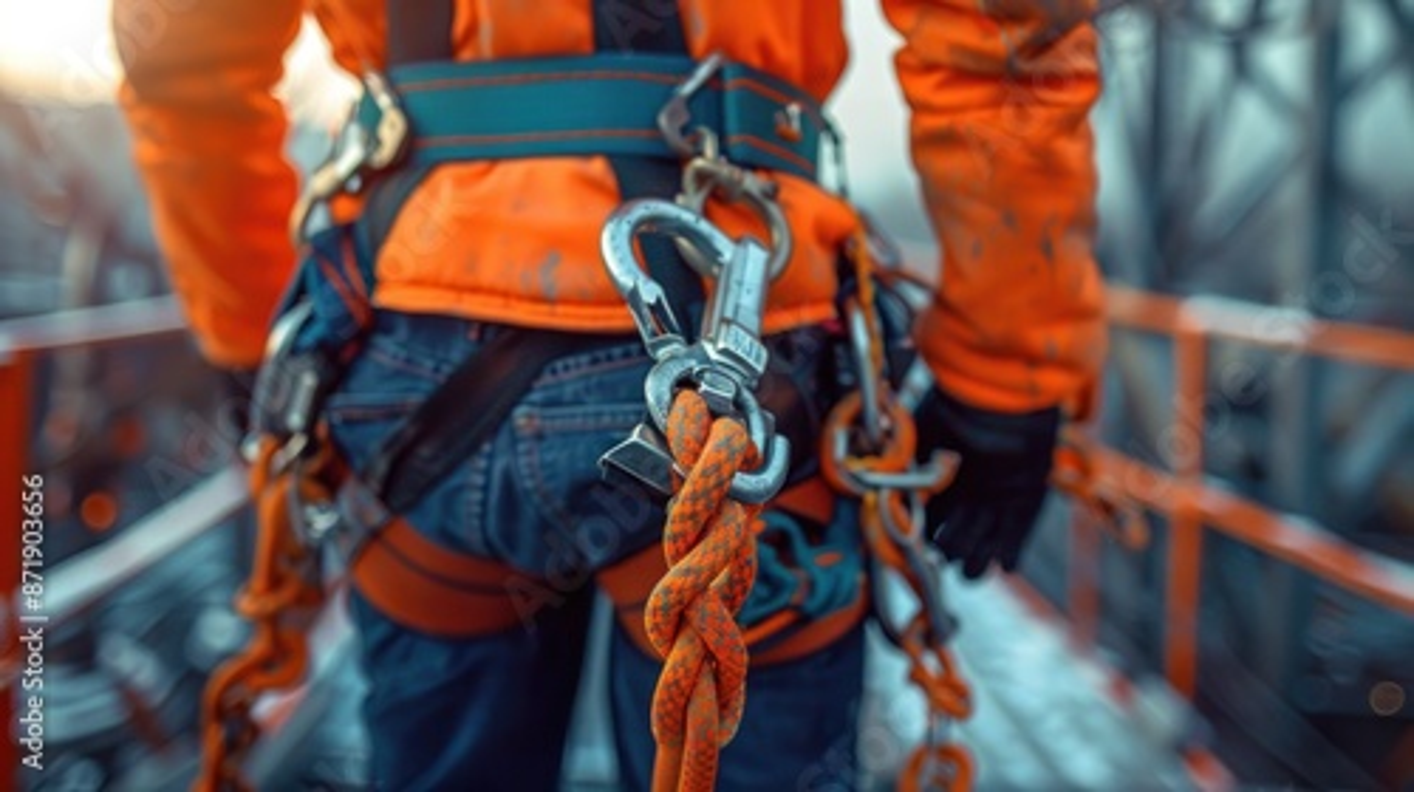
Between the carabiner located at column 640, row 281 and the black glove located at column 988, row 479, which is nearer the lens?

the carabiner

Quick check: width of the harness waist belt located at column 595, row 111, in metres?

0.080 metres

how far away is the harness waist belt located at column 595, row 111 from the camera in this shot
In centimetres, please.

130.4 centimetres

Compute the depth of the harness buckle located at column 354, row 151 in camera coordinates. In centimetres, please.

141.0 centimetres

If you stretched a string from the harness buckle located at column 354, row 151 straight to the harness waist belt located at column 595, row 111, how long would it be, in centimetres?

24.6 centimetres

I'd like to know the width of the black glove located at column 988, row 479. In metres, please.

0.122 metres

